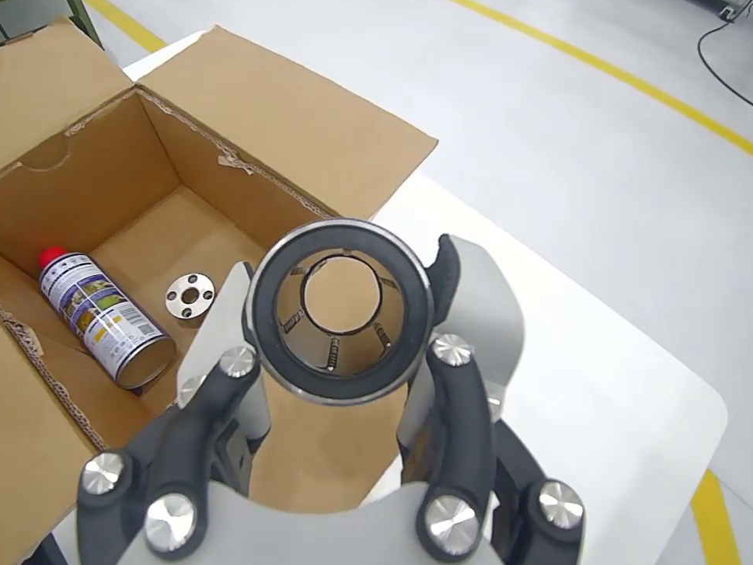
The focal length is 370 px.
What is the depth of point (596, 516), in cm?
32.7
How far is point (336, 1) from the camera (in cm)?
199.0
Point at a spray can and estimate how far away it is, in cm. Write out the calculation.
Pixel: (99, 318)
Edges: (77, 337), (123, 293)
Size in pixels = sqrt((123 - 77)**2 + (337 - 293)**2) = 64 px
Actual size ~ 5.9 cm
Distance from the camera = focal length * actual size / size in pixels = 370 * 5.9 / 64 = 34.1 cm
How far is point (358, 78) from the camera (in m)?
1.654
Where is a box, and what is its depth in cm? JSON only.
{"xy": [0, 371], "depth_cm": 24.7}
